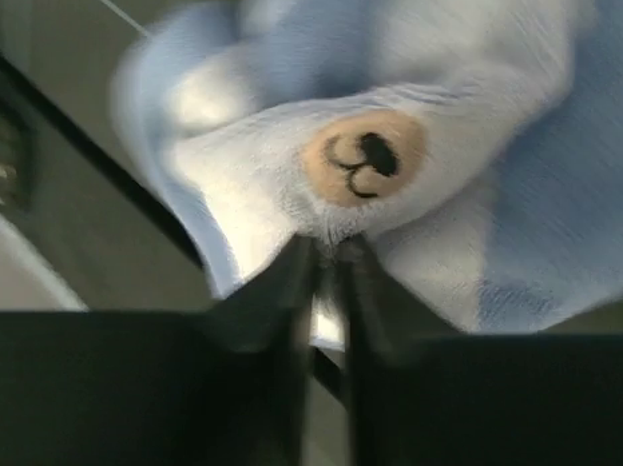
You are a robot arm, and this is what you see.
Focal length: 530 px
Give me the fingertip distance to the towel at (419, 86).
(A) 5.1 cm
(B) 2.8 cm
A
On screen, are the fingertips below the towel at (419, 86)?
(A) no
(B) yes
B
